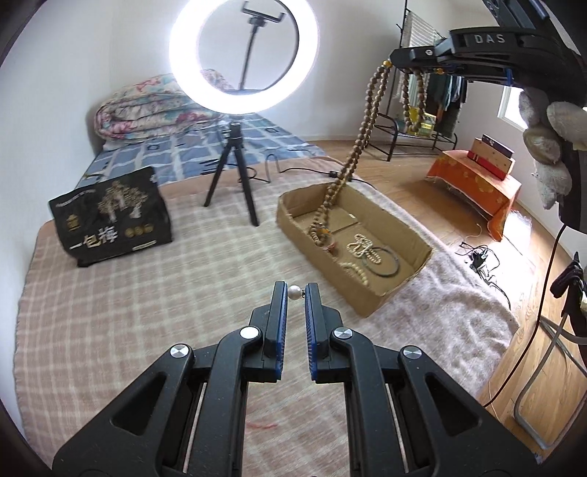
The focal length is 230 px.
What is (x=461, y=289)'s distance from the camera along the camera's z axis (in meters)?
0.341

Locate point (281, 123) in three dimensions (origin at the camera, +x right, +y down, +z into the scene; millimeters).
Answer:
(-102, -916, 1756)

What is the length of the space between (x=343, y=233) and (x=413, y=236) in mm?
139

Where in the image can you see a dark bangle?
(383, 262)

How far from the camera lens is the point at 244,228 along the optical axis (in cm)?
43.7

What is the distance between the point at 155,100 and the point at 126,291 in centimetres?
98.0

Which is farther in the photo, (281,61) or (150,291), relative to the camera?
(281,61)

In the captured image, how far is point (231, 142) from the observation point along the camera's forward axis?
391 mm

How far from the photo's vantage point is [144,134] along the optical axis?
867 mm

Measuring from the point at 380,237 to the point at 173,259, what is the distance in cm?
39.6

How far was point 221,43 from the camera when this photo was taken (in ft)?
3.605

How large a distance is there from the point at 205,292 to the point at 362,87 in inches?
89.37

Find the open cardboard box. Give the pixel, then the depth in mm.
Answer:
[370, 306], 284 mm

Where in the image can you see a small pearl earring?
(293, 292)

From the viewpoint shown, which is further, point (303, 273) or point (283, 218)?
point (283, 218)

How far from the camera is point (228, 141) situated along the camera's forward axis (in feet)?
1.281

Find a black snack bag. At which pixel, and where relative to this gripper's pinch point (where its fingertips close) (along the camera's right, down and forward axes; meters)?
(113, 217), offset (-0.315, -0.060, 0.172)

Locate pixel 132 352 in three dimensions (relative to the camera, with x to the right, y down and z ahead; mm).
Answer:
(-218, 163, 214)

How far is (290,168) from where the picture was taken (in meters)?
0.660

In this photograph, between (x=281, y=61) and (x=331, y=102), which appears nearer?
(x=281, y=61)

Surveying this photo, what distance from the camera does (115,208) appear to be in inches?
11.74

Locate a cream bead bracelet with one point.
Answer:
[361,250]

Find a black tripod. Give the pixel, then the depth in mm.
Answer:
(245, 182), 427 mm
